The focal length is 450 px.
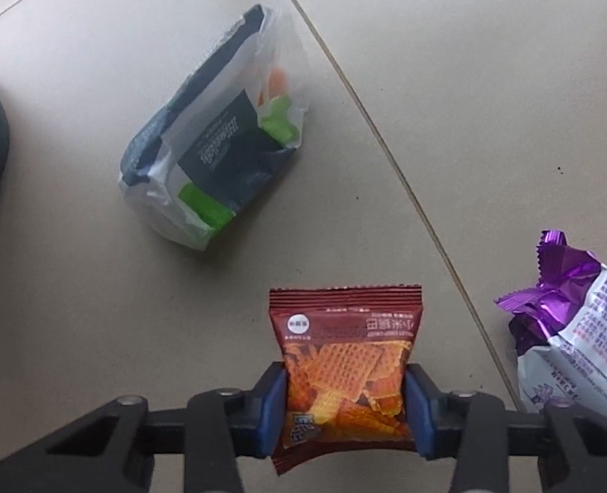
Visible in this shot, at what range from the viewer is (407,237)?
0.654 ft

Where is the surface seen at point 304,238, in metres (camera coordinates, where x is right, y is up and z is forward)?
(0.000, 0.004, 0.203)

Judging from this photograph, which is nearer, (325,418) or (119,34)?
(325,418)

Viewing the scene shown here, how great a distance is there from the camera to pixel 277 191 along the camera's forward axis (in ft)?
0.689

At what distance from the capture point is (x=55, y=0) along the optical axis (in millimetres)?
270

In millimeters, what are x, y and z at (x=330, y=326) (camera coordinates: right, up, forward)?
(8, -24, 135)

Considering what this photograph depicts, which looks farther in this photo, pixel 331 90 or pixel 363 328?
pixel 331 90

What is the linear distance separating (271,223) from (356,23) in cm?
12.9

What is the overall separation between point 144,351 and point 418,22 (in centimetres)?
22.9

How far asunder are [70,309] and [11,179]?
3.79 inches

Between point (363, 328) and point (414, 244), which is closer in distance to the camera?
point (363, 328)

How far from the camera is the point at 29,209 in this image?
0.223 metres

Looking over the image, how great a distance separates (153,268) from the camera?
0.206 metres

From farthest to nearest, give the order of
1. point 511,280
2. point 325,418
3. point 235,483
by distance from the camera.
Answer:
point 511,280
point 325,418
point 235,483

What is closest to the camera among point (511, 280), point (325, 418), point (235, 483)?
point (235, 483)

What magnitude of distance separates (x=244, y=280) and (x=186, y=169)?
0.059 metres

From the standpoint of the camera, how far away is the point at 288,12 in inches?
9.47

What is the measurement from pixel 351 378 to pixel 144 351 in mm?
115

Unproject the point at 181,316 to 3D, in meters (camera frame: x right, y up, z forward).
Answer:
(-0.056, -0.031, 0.200)

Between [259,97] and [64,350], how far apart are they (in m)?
0.155

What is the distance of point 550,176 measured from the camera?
0.665 feet

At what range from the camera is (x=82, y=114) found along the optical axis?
235 millimetres

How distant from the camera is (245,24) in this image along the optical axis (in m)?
0.159
